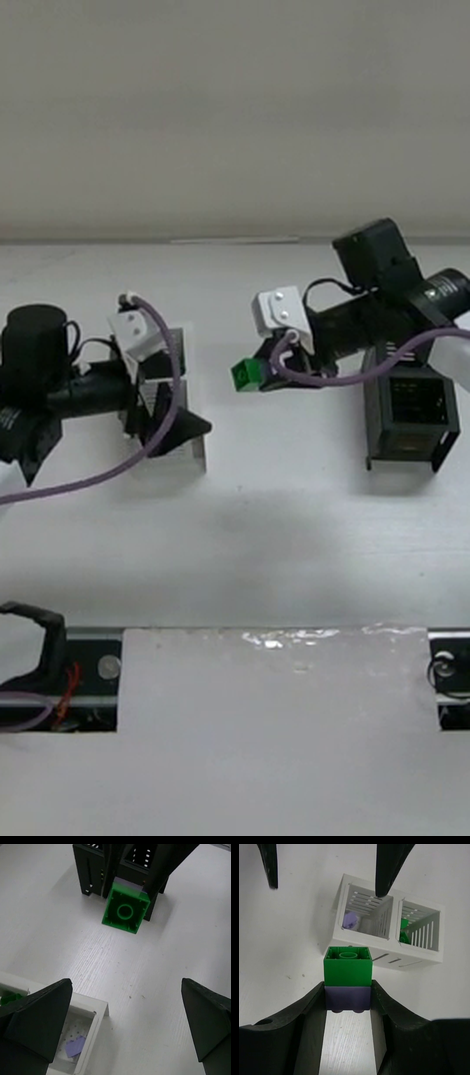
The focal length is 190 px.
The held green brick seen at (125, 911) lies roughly 0.058 m from the fingertips.
